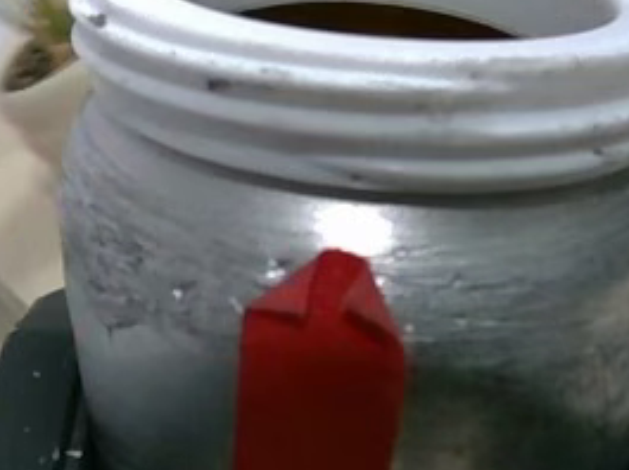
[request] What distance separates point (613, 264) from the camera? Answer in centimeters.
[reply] 5.9 centimeters from the camera.
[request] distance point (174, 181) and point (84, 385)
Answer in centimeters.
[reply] It's about 1.9 centimeters.
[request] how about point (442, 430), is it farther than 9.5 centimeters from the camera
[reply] nope
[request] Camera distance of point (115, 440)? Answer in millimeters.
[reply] Estimated at 64 millimeters.
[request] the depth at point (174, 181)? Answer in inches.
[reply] The camera is 2.3 inches from point (174, 181).
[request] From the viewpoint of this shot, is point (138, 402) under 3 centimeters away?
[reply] nope
